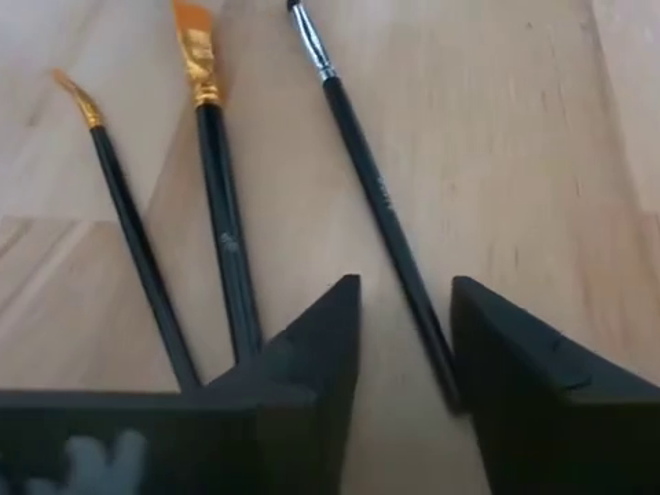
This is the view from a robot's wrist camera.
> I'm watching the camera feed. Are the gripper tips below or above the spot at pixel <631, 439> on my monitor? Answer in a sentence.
In the photo, the gripper tips are above the spot at pixel <631, 439>.
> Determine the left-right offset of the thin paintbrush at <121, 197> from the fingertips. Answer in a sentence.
My estimate is 7.9 centimetres to the left.
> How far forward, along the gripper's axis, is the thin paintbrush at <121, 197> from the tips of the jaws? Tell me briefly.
2.3 centimetres in the pointing direction.
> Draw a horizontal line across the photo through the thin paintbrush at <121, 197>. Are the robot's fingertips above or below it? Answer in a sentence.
The robot's fingertips appear below the thin paintbrush at <121, 197> in the photo.
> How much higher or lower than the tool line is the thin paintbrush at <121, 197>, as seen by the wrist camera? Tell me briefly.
Estimate: 2.6 centimetres up.
